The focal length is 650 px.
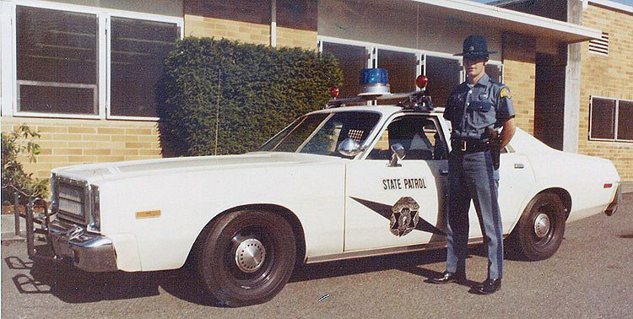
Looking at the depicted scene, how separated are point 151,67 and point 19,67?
175 cm

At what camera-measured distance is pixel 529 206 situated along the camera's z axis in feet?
19.4

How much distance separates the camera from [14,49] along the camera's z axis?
8398 mm

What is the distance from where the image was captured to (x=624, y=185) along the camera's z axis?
15.2 metres

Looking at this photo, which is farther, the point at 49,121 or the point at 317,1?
the point at 317,1

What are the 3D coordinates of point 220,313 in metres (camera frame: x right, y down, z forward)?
(-0.62, 1.00, 4.24)

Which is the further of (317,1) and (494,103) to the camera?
(317,1)

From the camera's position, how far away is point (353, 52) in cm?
1180

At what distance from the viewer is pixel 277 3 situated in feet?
34.3

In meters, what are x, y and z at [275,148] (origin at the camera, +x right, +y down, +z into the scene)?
(-0.36, -0.09, 5.70)

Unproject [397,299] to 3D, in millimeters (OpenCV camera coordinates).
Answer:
(586, 1004, 4688)

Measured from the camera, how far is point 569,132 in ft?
51.1

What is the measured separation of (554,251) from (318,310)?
9.47ft

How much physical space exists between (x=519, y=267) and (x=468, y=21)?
27.8ft

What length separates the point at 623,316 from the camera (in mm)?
4332

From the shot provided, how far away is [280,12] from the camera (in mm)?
10516

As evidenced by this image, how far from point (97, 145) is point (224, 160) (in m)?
4.63

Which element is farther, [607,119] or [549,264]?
[607,119]

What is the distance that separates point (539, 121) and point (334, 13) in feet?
23.9

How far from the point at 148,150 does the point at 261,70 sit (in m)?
2.01

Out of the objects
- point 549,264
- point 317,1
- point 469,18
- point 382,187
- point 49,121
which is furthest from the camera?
point 469,18

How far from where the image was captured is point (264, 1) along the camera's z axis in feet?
33.7

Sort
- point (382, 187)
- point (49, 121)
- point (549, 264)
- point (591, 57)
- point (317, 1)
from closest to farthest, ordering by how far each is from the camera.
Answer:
point (382, 187), point (549, 264), point (49, 121), point (317, 1), point (591, 57)
